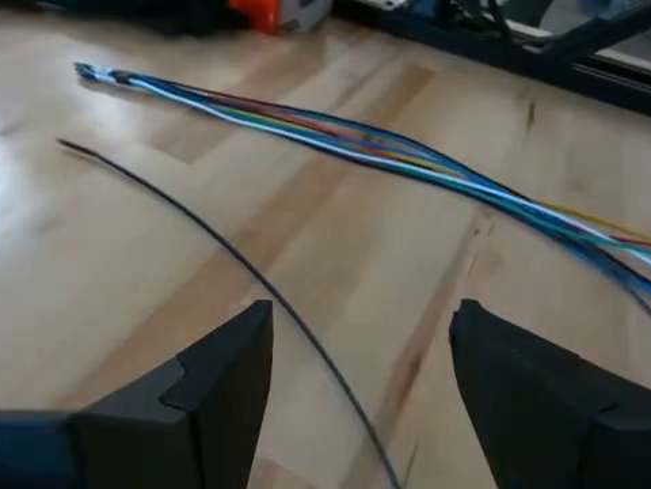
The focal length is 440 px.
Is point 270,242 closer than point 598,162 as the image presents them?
Yes

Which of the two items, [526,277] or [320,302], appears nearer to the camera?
[320,302]

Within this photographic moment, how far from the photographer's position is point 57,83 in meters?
0.331

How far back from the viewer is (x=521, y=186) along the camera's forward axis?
319 millimetres

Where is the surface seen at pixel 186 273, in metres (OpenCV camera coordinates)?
(-0.070, 0.015, 0.221)

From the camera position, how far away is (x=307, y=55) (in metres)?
0.433

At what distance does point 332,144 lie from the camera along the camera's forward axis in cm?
32.3

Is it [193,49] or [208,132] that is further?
[193,49]

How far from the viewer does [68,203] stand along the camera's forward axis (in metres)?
0.244

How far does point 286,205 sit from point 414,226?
0.079 metres

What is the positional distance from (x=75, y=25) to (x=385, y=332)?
0.414 m

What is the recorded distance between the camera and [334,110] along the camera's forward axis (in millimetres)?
360

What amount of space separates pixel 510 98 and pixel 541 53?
2.62 inches

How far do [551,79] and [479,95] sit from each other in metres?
0.096

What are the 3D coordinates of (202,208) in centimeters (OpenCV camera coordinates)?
(-7.2, -2.1, 25.6)

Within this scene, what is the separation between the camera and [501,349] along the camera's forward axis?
8.1cm

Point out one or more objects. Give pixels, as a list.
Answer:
- zip tie [238,254]
- cables [426,150]

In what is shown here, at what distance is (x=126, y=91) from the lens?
0.337 metres
